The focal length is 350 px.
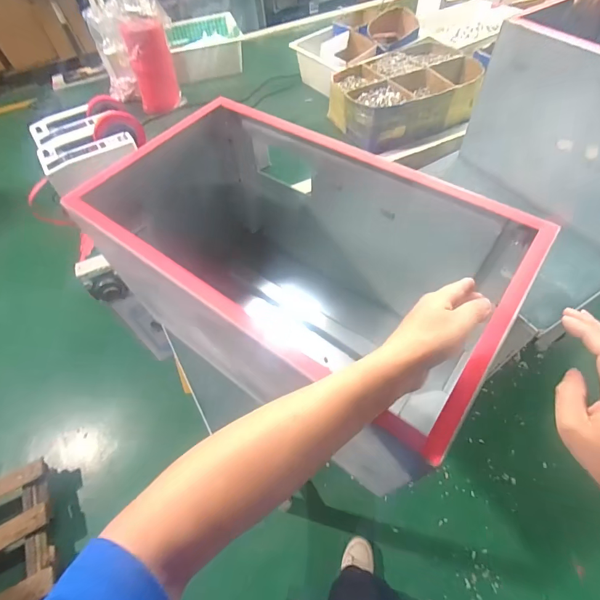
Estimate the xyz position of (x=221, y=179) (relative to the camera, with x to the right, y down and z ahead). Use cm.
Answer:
(-15.4, -23.6, 68.5)

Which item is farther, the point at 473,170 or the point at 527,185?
the point at 473,170

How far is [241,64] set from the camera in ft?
4.396

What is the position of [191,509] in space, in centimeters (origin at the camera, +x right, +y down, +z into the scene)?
(-6.4, 12.3, 20.5)

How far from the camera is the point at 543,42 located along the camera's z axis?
2.155 feet

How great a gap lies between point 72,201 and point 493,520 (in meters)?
1.382

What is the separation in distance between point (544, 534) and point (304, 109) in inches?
61.15

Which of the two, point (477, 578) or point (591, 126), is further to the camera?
point (477, 578)

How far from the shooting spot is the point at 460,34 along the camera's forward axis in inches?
48.22

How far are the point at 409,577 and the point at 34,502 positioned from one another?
3.936 feet

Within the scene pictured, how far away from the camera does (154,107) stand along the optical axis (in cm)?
115.9

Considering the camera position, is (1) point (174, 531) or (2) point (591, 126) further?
(2) point (591, 126)

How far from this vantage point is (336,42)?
1.124 metres

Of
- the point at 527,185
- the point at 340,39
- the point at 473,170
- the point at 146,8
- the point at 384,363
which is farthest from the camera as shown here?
the point at 340,39

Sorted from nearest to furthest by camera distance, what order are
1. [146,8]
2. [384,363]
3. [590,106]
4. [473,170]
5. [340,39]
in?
[384,363], [590,106], [473,170], [146,8], [340,39]

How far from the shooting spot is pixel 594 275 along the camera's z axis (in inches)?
27.90

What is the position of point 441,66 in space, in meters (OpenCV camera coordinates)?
(0.417, -0.687, 1.031)

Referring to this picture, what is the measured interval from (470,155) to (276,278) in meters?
0.598

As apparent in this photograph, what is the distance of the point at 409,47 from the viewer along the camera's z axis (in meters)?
1.087

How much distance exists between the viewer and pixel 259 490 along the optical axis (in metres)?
0.223

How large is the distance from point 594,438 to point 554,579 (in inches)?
45.09

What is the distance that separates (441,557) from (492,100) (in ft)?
4.150

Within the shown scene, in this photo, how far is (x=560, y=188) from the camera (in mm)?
752
